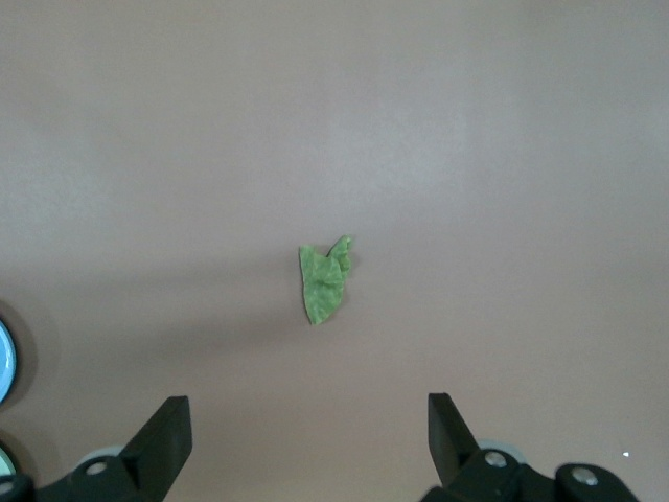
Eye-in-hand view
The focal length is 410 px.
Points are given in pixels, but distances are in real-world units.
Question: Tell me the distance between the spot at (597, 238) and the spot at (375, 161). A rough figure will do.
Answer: Looks like 35 cm.

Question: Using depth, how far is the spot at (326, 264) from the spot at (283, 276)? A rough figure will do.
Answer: Estimated: 7 cm.

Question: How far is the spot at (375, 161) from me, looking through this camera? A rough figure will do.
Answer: The depth is 59 cm.

